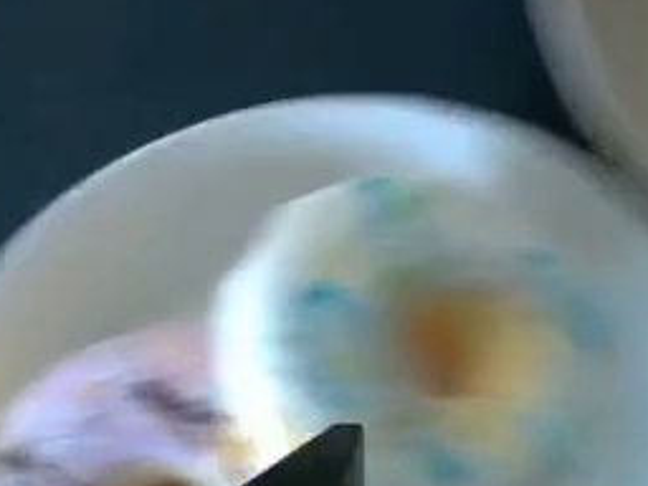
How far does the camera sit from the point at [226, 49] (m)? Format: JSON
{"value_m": 0.219}
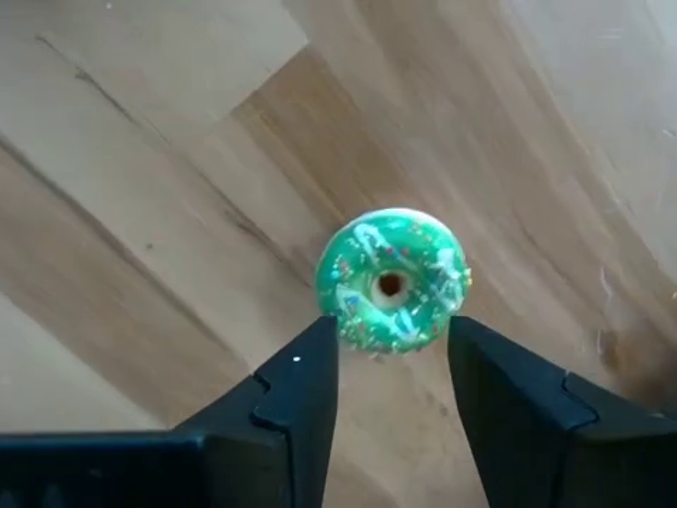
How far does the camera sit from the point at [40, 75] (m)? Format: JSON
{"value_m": 0.138}
